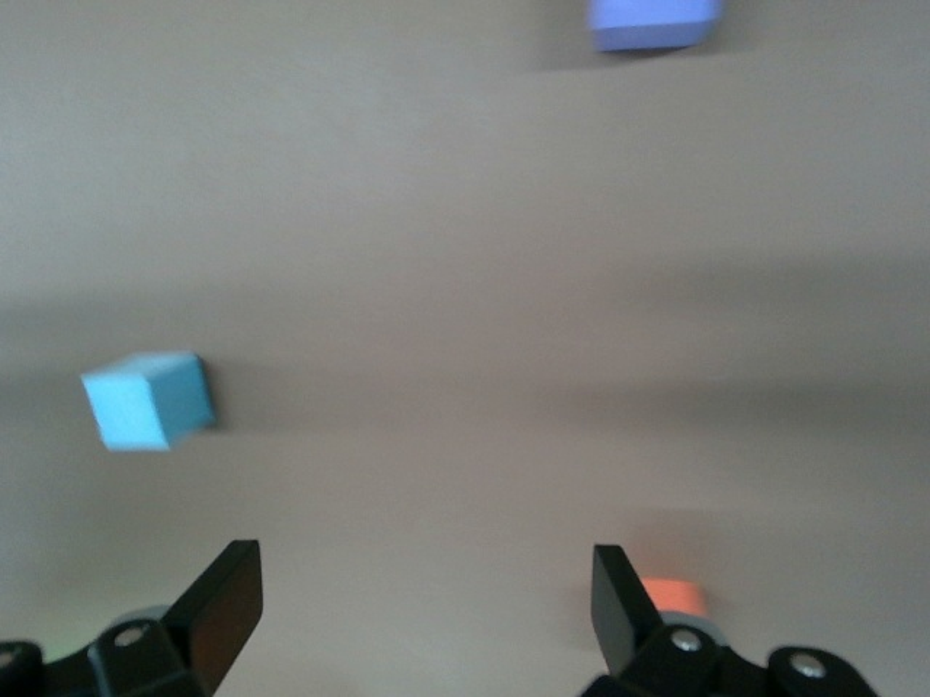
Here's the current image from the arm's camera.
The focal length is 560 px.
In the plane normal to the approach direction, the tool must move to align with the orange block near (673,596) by 17.3 centimeters to the right and 16.3 centimeters down.
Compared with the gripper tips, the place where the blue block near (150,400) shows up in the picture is higher.
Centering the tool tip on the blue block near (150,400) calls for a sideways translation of 23.3 centimeters to the left.
